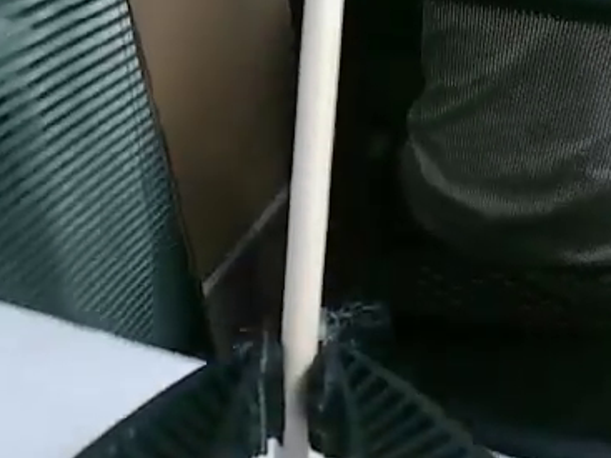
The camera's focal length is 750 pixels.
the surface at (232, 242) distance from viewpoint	150.3 cm
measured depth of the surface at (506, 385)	75.7 cm
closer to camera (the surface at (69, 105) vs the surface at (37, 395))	the surface at (37, 395)
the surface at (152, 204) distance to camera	131.6 cm
